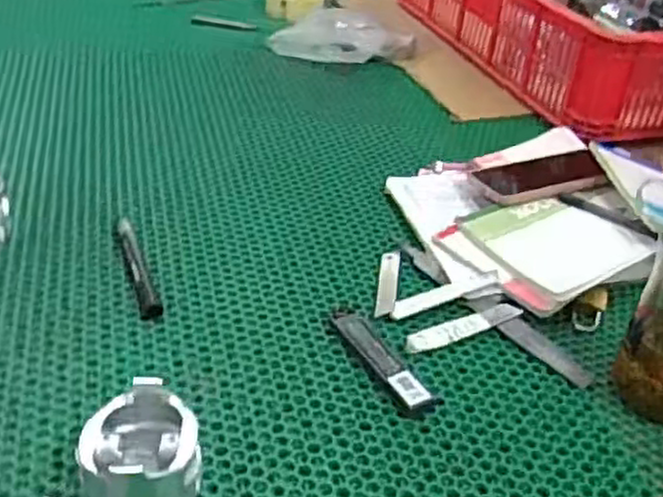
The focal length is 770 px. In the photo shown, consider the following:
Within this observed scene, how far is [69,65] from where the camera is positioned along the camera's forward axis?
3.511 ft

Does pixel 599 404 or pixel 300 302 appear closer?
pixel 599 404

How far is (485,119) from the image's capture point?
97.2cm

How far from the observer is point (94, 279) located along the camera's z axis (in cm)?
67.7

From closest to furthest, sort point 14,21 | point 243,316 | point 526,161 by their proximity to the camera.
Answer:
point 243,316
point 526,161
point 14,21

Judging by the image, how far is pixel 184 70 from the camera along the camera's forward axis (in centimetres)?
105.8

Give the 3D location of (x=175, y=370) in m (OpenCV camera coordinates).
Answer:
(-0.118, 0.093, 0.595)

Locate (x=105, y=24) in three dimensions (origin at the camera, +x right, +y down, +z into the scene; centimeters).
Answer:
(-34.1, -34.0, 118.8)

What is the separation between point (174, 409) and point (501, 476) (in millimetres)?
227

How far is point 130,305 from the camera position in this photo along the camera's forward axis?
2.132 ft

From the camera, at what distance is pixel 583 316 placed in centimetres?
66.5

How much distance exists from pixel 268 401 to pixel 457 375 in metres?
0.150

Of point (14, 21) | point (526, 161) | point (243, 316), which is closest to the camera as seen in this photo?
point (243, 316)

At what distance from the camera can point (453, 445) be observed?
0.547 m

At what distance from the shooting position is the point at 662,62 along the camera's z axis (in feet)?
2.892

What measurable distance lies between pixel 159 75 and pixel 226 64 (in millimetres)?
92

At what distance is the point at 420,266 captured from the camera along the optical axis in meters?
0.707

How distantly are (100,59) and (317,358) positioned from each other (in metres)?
0.665

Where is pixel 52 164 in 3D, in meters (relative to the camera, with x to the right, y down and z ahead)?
(-0.302, -0.091, 0.857)

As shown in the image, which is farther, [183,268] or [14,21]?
[14,21]

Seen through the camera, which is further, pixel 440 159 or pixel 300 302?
pixel 440 159

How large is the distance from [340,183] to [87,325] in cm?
32.1

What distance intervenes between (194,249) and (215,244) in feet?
0.070
